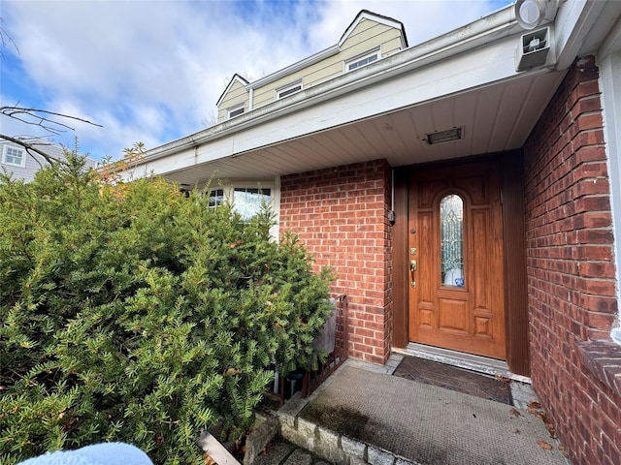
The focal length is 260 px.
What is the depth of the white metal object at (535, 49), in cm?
138.9
